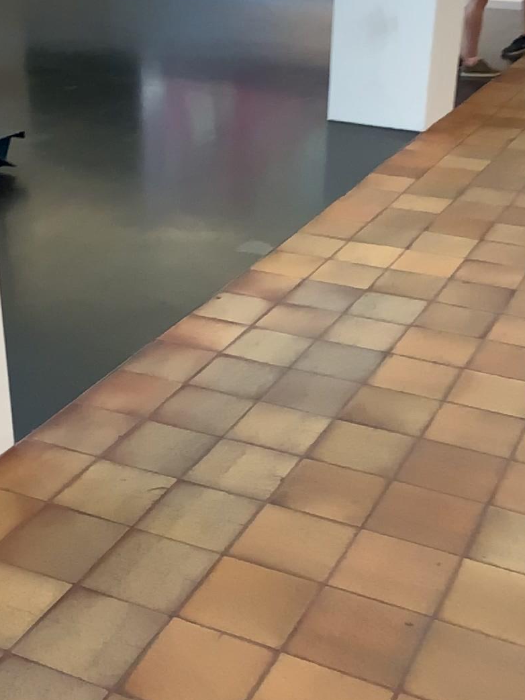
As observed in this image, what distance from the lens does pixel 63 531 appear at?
257 cm

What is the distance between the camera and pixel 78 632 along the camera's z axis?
225 cm

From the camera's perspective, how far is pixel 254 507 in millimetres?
2695

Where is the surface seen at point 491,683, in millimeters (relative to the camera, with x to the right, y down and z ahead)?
(458, 667, 2147)

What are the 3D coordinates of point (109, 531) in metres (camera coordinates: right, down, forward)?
(-0.37, 0.44, 2.58)

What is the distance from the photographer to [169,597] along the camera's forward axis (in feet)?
7.75

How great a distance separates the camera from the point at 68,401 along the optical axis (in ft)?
10.4

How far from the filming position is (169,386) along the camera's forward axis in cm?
328

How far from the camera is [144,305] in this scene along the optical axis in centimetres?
383

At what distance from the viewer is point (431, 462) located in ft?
9.55

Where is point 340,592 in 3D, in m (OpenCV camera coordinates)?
(0.17, 0.54, 2.39)

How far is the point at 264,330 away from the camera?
144 inches
